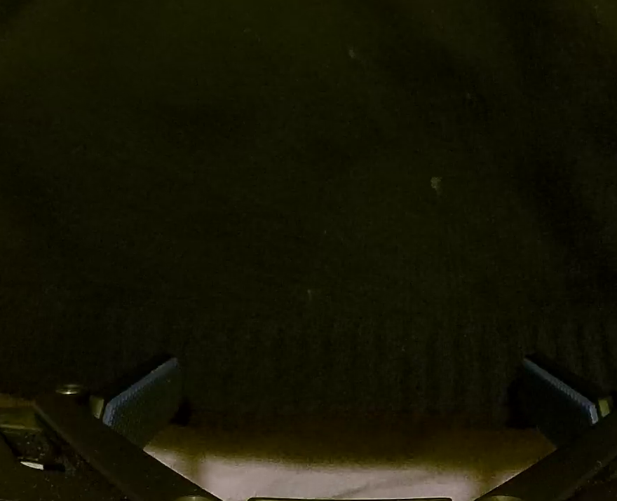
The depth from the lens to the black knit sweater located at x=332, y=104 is 19.9 cm.
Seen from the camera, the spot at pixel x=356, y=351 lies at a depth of 16.4 cm.
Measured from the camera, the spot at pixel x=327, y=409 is 15.8 cm away.
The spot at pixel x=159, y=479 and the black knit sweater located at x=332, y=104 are 16.0 cm apart.
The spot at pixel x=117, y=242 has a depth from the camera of 18.9 cm.
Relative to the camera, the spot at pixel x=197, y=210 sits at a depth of 19.0 cm.
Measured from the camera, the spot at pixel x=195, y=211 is 18.9 cm away.
